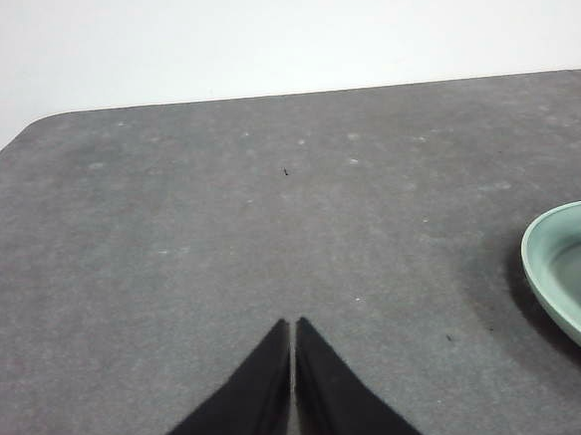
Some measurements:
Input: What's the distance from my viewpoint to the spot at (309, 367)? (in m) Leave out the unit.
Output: 0.092
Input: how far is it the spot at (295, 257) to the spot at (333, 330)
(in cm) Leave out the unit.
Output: 8.1
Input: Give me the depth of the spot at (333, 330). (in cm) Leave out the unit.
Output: 28.2
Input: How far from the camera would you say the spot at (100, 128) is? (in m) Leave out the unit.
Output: 0.614
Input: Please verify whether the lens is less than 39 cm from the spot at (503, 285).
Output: yep
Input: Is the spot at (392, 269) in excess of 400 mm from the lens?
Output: nope
